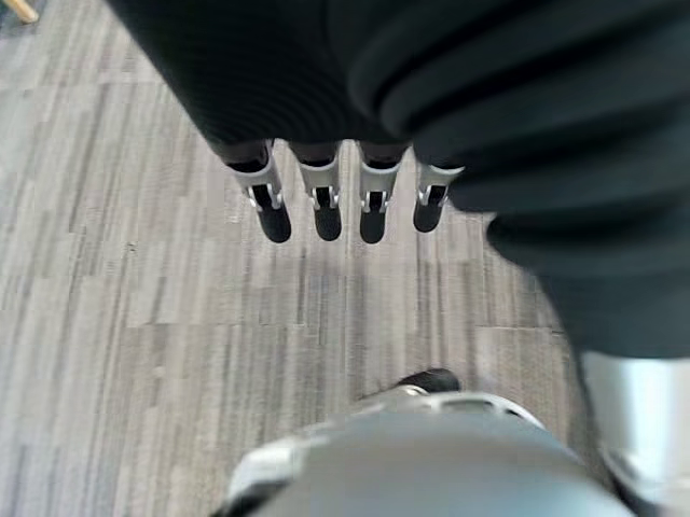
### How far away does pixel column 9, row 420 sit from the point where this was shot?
57.5 centimetres

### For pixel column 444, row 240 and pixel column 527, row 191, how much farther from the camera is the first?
53.4 centimetres

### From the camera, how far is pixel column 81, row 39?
74.2 centimetres

